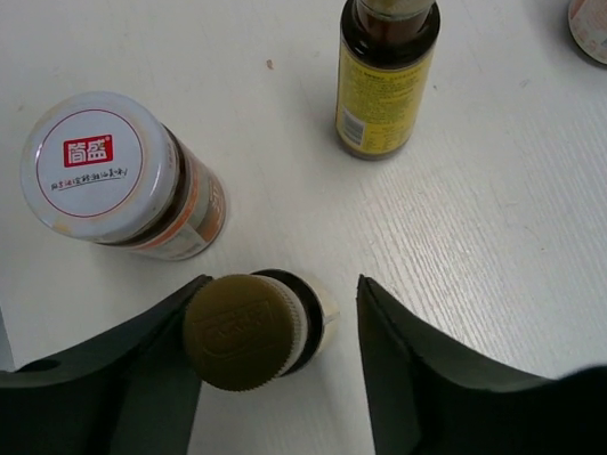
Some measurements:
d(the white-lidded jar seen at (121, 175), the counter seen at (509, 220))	8.0 inches
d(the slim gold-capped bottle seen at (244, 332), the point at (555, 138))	9.2 inches
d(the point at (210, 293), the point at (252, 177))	6.6 inches
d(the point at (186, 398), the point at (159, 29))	10.0 inches
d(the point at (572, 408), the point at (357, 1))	5.5 inches
